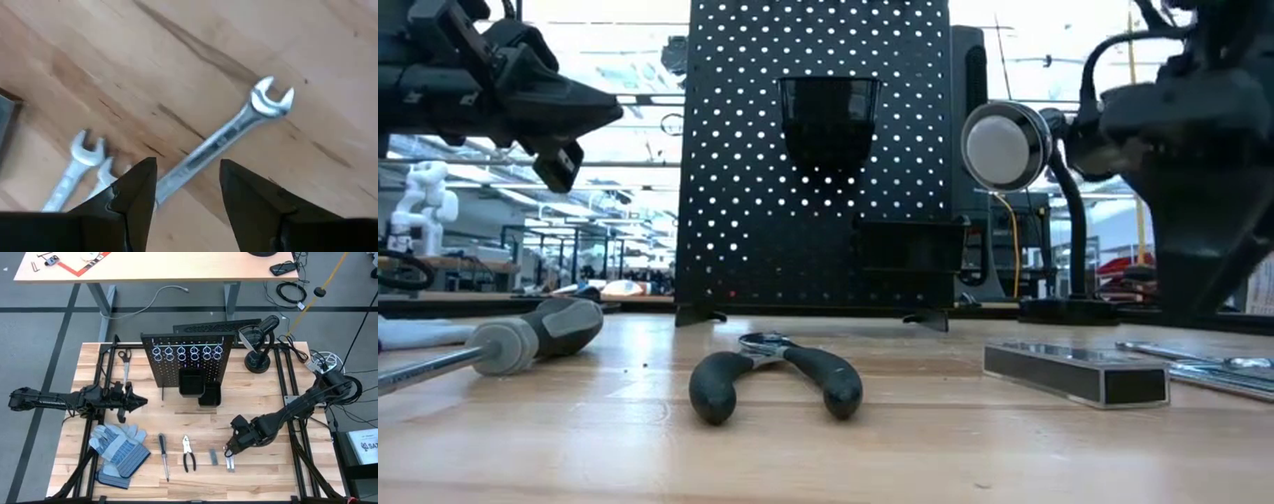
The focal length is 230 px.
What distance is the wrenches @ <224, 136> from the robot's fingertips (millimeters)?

roughly 33 millimetres

